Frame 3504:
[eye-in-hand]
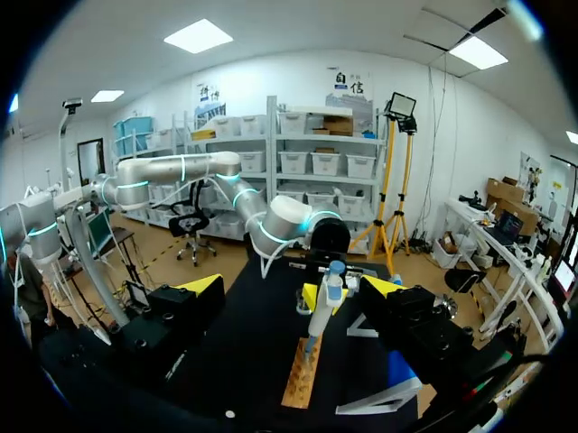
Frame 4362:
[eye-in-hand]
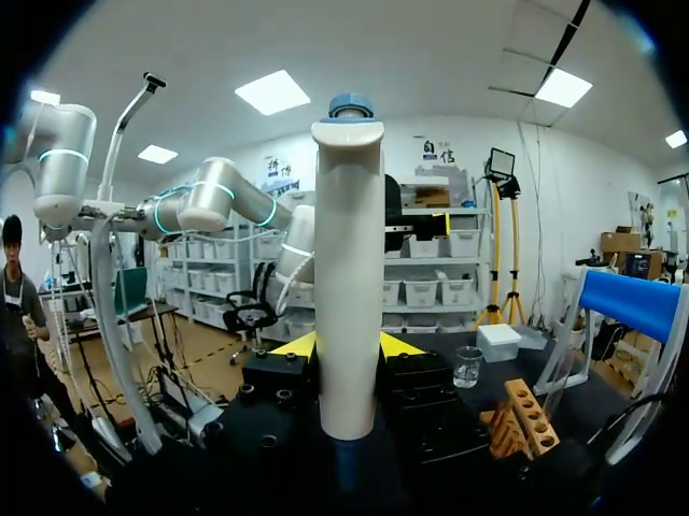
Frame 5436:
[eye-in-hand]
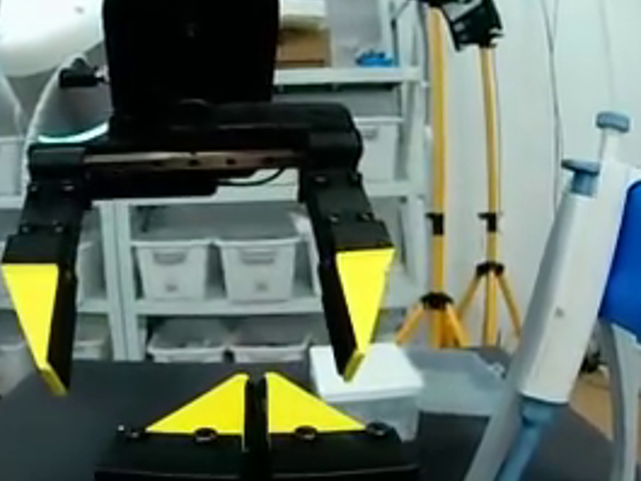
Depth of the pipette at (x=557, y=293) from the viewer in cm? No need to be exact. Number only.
23
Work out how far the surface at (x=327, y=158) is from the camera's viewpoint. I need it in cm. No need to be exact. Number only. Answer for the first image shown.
181
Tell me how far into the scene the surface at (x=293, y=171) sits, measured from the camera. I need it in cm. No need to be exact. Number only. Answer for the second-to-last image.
272
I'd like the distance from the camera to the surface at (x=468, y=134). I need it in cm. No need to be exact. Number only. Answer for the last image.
232
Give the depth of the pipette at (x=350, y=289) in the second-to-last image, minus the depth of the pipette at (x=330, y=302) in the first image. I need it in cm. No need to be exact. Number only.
-12
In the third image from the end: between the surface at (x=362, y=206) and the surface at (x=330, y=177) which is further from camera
surface at (x=362, y=206)
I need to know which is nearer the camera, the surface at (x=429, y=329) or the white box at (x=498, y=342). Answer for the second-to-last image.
white box at (x=498, y=342)
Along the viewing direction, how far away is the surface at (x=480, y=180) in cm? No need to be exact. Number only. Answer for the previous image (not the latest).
192
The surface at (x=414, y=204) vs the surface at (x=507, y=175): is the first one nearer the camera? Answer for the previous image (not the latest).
no
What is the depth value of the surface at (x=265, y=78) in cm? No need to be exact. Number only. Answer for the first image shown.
208
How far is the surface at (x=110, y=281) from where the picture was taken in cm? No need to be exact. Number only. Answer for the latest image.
183
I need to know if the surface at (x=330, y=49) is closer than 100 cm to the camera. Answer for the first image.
no
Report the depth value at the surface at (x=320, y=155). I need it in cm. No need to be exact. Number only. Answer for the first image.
181
